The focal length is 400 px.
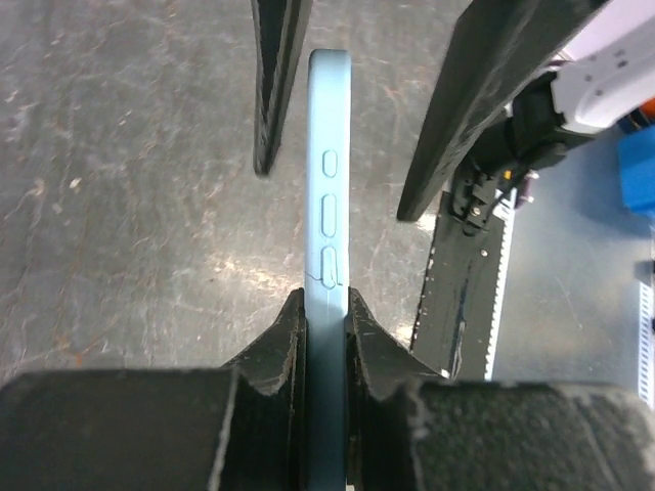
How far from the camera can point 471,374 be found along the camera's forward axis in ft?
1.55

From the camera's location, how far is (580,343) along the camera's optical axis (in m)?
0.59

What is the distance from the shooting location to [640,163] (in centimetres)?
69.4

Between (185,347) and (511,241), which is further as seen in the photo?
(511,241)

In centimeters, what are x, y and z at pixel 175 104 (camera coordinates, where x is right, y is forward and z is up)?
(-14.2, 35.7, 12.7)

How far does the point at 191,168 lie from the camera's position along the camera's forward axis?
355 millimetres

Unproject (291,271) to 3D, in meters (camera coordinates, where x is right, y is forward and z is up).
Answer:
(-0.041, 0.386, -0.024)

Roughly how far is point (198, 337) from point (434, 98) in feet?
0.92

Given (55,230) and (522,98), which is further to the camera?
(522,98)

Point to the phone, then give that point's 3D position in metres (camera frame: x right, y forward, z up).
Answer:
(330, 184), at (-0.001, 0.108, 0.017)

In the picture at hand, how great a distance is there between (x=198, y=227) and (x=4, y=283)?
14.0cm

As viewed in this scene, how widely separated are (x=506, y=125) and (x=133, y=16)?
1.324 feet

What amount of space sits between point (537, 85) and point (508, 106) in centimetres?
11.3

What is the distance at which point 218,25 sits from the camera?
39.1 centimetres

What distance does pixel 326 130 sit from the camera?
0.11 m

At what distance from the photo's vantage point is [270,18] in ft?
0.32

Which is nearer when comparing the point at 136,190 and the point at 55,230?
the point at 55,230

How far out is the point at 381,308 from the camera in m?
0.43
